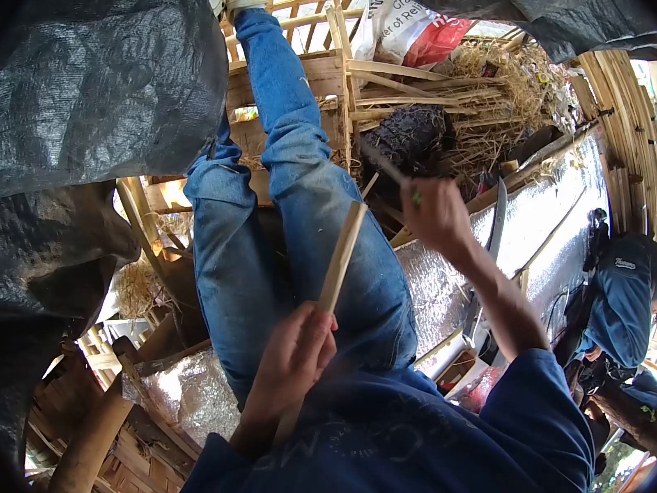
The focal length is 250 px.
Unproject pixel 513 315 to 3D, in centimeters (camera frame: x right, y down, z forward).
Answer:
(23.7, 9.1, 25.3)

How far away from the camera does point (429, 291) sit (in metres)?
0.49

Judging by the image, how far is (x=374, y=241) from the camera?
1.212ft

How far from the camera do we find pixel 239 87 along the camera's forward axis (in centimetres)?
45.6

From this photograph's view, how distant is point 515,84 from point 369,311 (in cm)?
149.6

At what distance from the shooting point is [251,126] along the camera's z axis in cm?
50.7

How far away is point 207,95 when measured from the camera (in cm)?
20.9

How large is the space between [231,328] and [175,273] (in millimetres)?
351

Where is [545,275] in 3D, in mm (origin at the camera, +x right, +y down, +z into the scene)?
(643, 91, 539)

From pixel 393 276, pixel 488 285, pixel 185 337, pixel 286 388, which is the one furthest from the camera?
pixel 185 337

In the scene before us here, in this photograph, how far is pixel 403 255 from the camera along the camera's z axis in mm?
475

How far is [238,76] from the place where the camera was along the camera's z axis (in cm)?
44.7

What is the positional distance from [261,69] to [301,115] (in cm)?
14.4

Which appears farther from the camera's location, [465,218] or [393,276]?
[393,276]

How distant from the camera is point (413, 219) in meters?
0.27

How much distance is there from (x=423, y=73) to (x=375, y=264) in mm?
896

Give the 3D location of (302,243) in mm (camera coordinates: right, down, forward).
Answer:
(-37, -4, 355)

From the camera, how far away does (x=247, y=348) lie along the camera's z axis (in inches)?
12.26

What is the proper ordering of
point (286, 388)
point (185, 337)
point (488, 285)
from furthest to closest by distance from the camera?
point (185, 337) → point (488, 285) → point (286, 388)

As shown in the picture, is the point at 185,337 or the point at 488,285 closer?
the point at 488,285

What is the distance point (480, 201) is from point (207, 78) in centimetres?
56.9

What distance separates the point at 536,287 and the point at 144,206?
109.8 cm
